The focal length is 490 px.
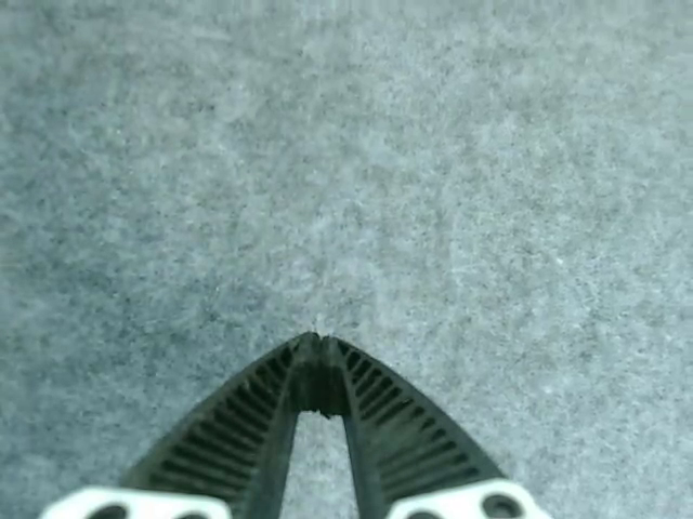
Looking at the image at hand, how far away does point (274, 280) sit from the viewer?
15.8 cm

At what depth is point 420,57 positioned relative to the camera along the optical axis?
186 mm

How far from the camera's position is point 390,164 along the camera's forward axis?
17.3 centimetres

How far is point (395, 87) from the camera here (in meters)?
0.181

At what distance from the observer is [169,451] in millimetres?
85

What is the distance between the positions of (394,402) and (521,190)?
107 millimetres

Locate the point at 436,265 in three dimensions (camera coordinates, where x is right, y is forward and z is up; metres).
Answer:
(0.026, 0.166, -0.002)

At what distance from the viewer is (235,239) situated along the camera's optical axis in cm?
15.9

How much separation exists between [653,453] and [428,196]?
4.40 inches

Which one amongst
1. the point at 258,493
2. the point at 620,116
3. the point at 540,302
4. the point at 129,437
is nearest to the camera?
the point at 258,493

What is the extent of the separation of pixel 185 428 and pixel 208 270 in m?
0.073

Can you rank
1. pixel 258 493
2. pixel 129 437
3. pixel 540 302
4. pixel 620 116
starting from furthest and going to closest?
pixel 620 116 → pixel 540 302 → pixel 129 437 → pixel 258 493

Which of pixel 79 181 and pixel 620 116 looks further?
pixel 620 116

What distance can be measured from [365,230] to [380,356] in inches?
1.66

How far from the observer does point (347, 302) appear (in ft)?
0.522

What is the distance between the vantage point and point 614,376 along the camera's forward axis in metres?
0.163

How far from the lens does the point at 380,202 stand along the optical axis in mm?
169

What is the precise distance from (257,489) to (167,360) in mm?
80

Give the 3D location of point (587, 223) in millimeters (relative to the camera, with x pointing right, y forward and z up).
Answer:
(82, 176, 13)

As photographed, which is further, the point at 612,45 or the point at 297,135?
the point at 612,45

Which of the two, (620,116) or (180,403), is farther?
(620,116)

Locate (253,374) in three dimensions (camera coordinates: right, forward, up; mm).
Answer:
(-23, 107, -25)
